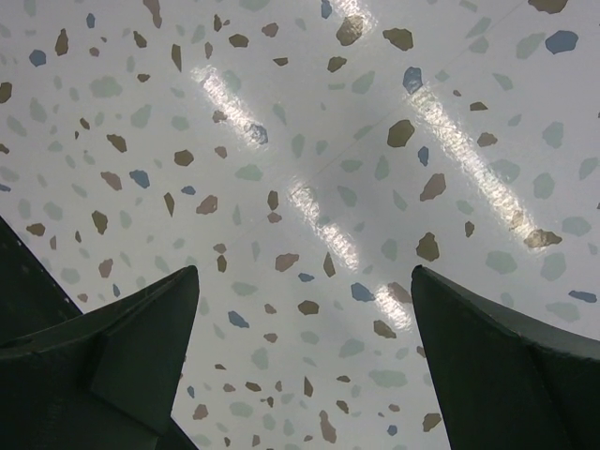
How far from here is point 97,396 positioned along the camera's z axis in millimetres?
77

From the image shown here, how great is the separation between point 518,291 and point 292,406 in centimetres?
19.5

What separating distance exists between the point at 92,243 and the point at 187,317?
0.738 feet

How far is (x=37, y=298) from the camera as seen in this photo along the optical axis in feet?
1.097

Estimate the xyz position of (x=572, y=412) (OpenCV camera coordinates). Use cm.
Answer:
(4.4, 3.0, 6.0)

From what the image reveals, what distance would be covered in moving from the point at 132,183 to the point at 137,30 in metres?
0.110

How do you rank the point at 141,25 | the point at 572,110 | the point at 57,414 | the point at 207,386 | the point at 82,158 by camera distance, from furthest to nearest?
the point at 207,386 > the point at 82,158 > the point at 141,25 > the point at 572,110 > the point at 57,414

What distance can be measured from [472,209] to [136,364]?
211 millimetres

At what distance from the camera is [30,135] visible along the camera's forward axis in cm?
29.9

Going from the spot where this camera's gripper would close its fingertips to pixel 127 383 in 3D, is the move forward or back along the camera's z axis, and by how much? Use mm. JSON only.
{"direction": "back", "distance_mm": 59}

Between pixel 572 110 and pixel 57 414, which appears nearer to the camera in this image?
pixel 57 414

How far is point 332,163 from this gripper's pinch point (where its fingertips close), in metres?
0.119

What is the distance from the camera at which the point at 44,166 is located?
0.994 ft

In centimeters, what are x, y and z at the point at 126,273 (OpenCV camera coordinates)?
(-15.3, 3.6, 30.9)

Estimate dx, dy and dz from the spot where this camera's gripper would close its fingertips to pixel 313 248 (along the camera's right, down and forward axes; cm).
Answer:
(0.6, -0.5, 11.7)

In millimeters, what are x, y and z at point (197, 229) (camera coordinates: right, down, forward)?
(-85, -1, 284)

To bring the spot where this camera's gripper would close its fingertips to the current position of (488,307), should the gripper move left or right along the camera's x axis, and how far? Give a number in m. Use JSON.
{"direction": "right", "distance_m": 0.050}

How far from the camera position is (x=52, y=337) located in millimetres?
77

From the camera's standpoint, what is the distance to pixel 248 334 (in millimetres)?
296

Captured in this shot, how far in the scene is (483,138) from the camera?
224mm

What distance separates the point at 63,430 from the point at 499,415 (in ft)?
0.297

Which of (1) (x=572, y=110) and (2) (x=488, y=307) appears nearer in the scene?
(2) (x=488, y=307)

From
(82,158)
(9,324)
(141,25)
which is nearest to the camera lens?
(141,25)

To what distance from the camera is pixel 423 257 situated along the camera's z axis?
0.249 meters

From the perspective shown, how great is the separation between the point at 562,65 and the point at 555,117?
0.093 feet

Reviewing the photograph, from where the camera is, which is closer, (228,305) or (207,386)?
(228,305)

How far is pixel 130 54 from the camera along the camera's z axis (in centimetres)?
26.3
